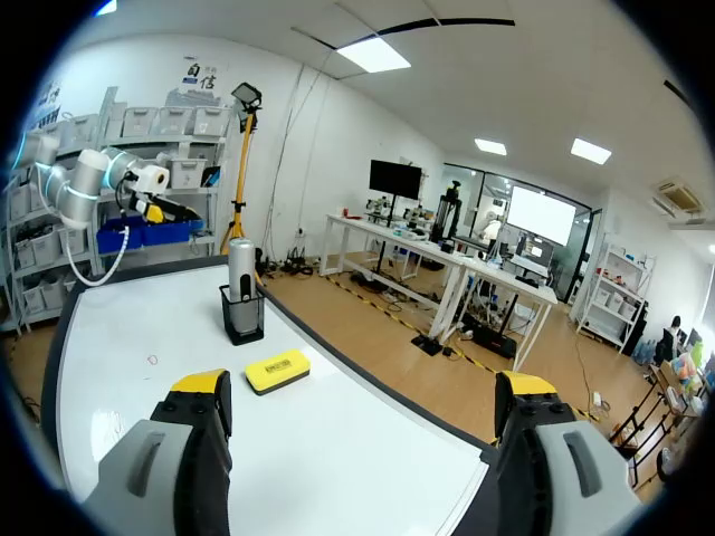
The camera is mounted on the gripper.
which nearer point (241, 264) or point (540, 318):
Point (241, 264)
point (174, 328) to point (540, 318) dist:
3.7 m
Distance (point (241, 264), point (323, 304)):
1.9 m
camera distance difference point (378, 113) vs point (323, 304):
1.0 m
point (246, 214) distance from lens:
2.4 m
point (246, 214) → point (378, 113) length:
2.6 m
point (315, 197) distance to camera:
3.0 m
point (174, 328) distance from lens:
0.4 m
